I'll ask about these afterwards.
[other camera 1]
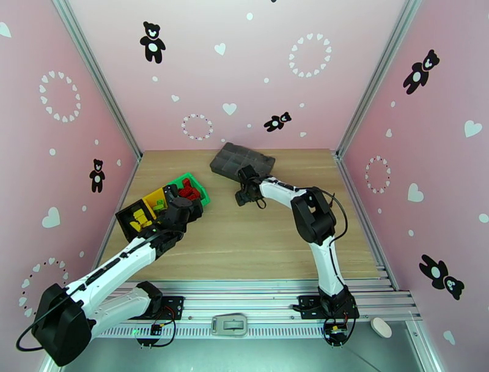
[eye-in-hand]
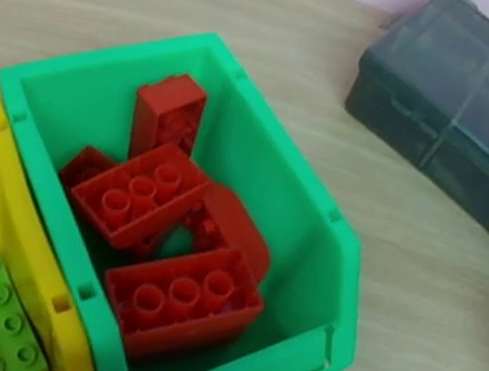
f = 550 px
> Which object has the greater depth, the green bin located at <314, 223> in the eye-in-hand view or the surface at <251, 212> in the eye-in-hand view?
the surface at <251, 212> in the eye-in-hand view
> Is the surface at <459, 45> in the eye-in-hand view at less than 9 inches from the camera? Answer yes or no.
no
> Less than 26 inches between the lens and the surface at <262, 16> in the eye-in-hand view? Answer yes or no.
yes
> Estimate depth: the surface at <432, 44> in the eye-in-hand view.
15.3 inches
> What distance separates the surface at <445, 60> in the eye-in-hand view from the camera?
15.0 inches
